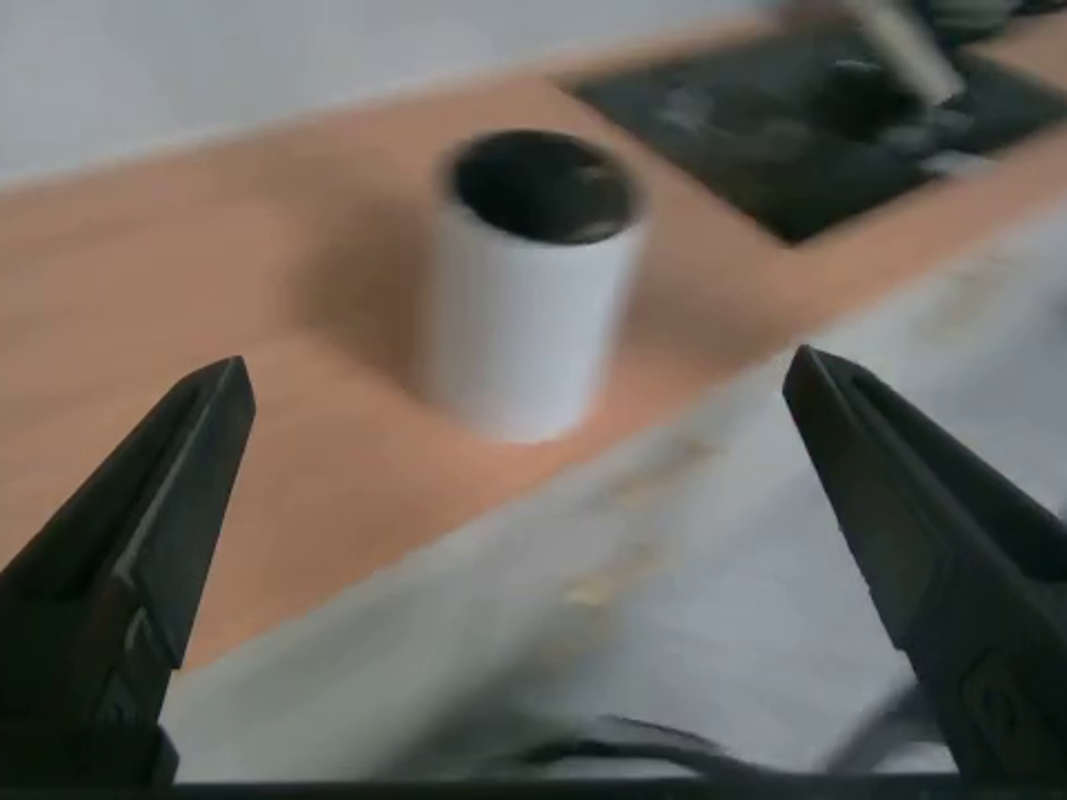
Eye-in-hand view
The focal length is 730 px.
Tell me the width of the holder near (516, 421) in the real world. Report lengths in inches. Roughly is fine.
5 in.

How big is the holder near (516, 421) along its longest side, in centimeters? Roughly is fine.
23 cm.

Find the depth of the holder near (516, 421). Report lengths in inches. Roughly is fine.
22 in.

